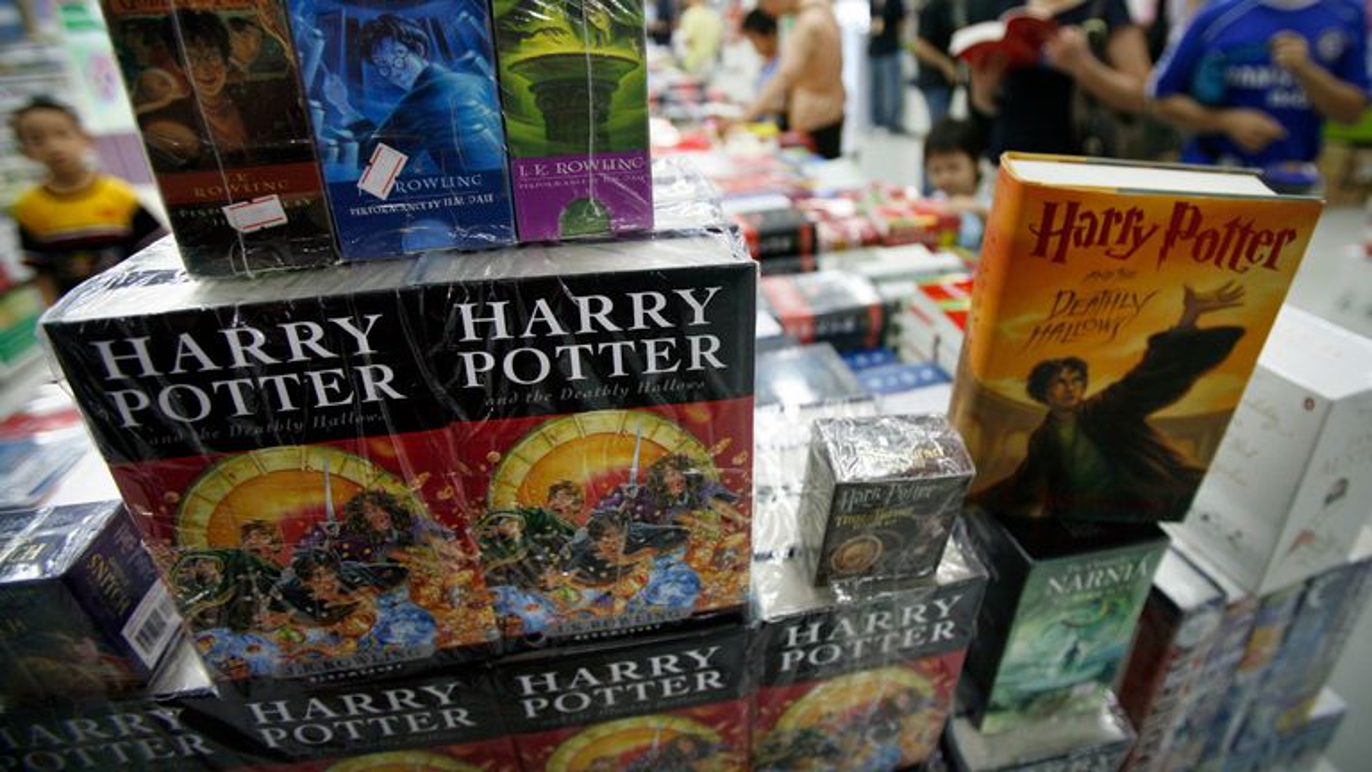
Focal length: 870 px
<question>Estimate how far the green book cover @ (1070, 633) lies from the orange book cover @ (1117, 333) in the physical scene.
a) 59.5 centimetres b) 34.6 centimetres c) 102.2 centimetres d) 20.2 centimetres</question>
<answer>d</answer>
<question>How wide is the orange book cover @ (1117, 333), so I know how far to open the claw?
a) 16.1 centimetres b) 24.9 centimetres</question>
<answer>a</answer>
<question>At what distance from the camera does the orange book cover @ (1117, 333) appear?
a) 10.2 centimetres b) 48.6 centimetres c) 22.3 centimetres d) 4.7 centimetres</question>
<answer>b</answer>
